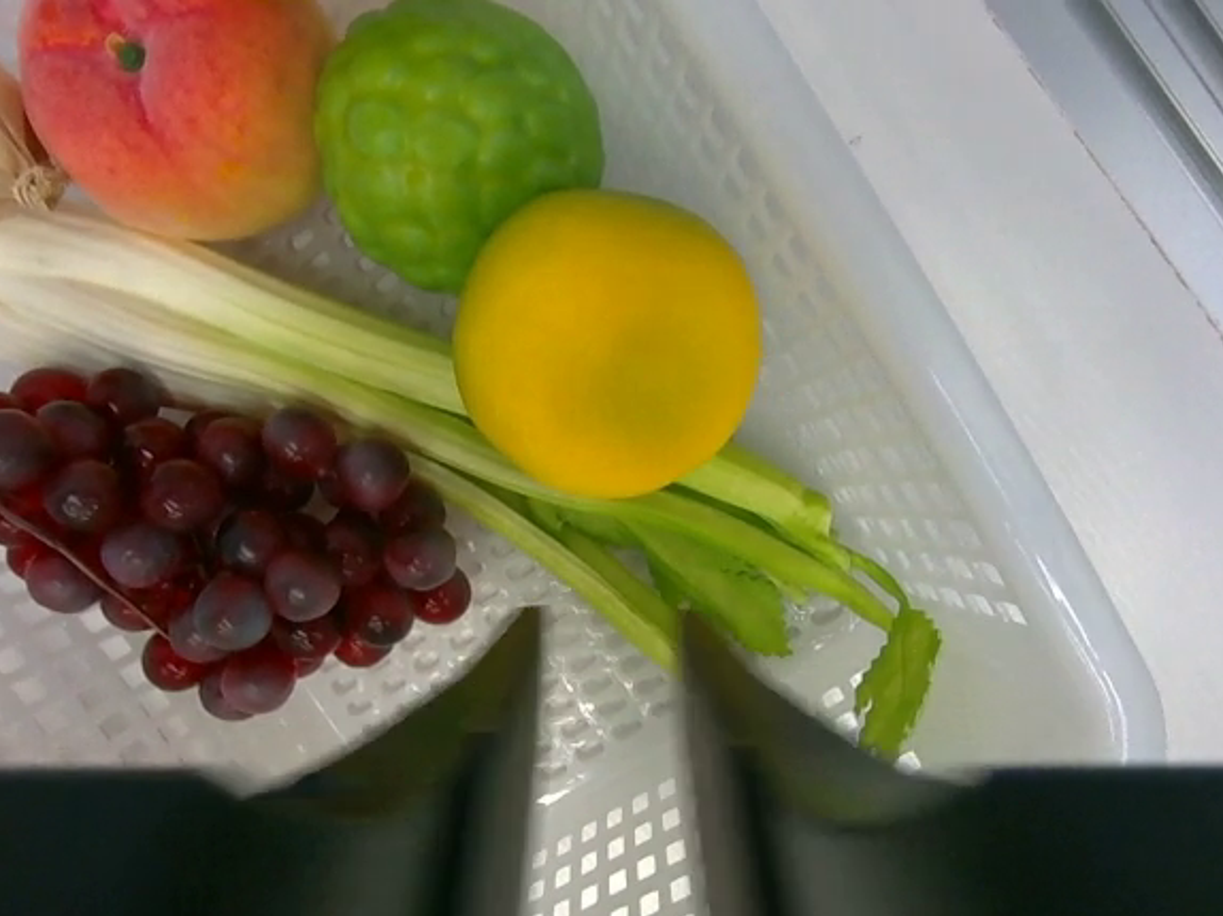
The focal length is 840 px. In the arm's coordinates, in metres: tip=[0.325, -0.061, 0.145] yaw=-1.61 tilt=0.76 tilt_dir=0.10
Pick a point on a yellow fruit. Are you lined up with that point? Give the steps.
Yellow fruit: pixel (606, 335)
Spot straight below the gripper: (663, 537)
Error right in the image ≈ -0.006 m
Error up in the image ≈ 0.056 m
Image right, in the arm's axes = (cos(yaw), sin(yaw)) = (cos(-1.61), sin(-1.61)) = (-0.039, -0.999)
Image up, in the arm's axes = (-sin(yaw), cos(yaw)) = (0.999, -0.039)
Move = error right * image right + error up * image up = -0.006 * (-0.039, -0.999) + 0.056 * (0.999, -0.039) = (0.056, 0.004) m
Target = tip + move = (0.325, -0.061) + (0.056, 0.004) = (0.381, -0.057) m
Length of the move = sqrt(0.056^2 + 0.004^2) = 0.056 m
Lined up (within 0.02 m)? 0.056 >= 0.02, so no
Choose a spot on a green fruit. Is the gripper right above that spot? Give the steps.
Green fruit: pixel (454, 111)
Spot straight below the gripper: (663, 537)
Error right in the image ≈ -0.043 m
Error up in the image ≈ 0.110 m
Image right, in the arm's axes = (cos(yaw), sin(yaw)) = (cos(-1.61), sin(-1.61)) = (-0.039, -0.999)
Image up, in the arm's axes = (-sin(yaw), cos(yaw)) = (0.999, -0.039)
Move = error right * image right + error up * image up = -0.043 * (-0.039, -0.999) + 0.110 * (0.999, -0.039) = (0.112, 0.039) m
Target = tip + move = (0.325, -0.061) + (0.112, 0.039) = (0.437, -0.022) m
Length of the move = sqrt(0.112^2 + 0.039^2) = 0.119 m
Lined up (within 0.02 m)? 0.119 >= 0.02, so no
